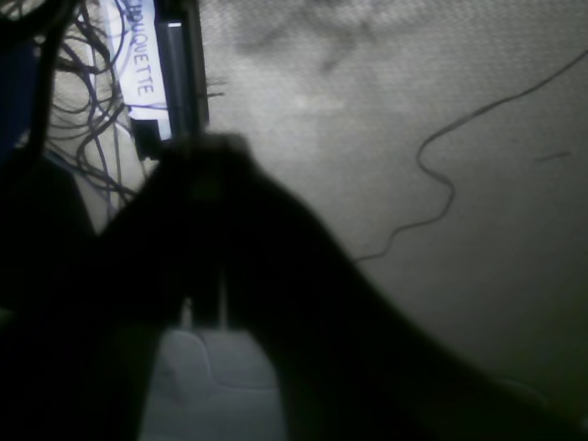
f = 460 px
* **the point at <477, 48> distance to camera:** 0.664 meters
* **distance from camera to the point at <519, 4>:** 0.632 meters
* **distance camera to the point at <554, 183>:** 0.811 meters
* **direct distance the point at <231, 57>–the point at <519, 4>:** 0.379 meters
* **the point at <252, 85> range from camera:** 0.670 meters
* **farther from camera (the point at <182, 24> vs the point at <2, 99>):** The point at <182, 24>
